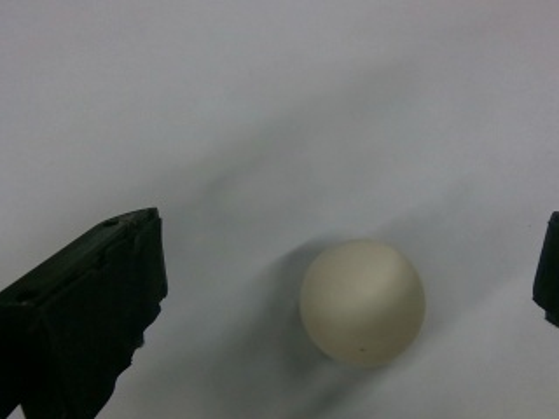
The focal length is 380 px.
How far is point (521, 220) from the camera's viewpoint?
0.14 metres

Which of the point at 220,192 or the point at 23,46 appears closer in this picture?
the point at 220,192

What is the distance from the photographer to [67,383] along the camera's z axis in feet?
0.21

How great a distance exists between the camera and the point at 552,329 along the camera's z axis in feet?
0.43

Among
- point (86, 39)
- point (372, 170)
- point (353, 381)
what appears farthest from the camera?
point (86, 39)

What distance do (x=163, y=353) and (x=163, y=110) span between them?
98 mm

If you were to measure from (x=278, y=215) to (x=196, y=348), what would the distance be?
0.06 metres

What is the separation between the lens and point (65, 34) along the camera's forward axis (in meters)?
0.18

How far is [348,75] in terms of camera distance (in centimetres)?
16.8

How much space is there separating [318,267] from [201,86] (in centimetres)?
10.2

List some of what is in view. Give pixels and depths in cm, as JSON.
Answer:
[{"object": "small off-white ball", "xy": [362, 302], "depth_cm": 10.5}]

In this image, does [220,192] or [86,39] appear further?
[86,39]

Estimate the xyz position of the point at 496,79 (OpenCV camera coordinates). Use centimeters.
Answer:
(10.0, -6.0, 16.5)

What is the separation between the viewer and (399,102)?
16.4cm

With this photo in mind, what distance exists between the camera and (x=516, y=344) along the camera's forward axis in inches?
5.19

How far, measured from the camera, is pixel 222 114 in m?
0.17

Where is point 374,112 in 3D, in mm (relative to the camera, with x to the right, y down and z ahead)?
(42, -42, 163)

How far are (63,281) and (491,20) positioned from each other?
205mm
